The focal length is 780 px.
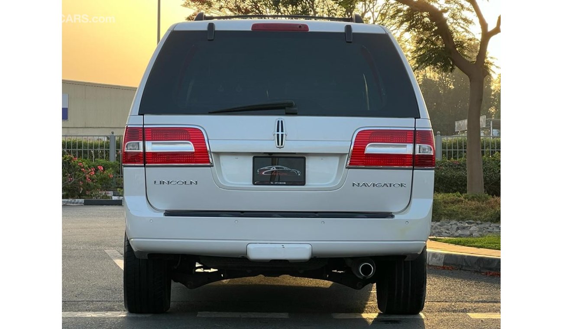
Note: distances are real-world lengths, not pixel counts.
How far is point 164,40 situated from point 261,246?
56.6 inches

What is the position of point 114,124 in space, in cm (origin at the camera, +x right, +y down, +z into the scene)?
(-1168, -281, 5503)

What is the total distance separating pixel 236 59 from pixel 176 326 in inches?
69.4

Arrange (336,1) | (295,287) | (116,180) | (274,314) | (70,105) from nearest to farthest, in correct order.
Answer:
(274,314) → (295,287) → (336,1) → (116,180) → (70,105)

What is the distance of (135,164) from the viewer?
4641 millimetres

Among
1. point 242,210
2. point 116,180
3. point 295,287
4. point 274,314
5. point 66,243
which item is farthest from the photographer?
point 116,180

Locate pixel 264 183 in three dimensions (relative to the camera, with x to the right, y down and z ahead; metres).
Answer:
(-0.10, 0.11, 4.56)

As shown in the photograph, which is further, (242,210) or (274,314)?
(274,314)

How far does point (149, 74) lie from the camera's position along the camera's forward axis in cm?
475

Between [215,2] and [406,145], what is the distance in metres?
26.0

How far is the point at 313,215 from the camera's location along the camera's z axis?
15.0ft

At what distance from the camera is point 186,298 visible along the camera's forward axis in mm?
6301

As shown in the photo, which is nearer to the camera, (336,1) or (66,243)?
(66,243)

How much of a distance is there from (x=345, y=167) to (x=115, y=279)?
3.37m

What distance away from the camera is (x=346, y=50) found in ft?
16.0

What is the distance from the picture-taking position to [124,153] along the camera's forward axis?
4.68m

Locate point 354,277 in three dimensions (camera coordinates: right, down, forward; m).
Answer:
(0.50, 0.77, 5.38)

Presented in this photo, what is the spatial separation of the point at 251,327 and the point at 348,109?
5.15 ft

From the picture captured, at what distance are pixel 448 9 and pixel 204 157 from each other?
596 inches

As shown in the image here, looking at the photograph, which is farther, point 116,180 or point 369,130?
point 116,180

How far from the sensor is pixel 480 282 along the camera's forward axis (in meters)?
7.20

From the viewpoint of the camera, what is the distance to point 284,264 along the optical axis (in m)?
4.86

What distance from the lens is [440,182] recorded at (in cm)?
2161
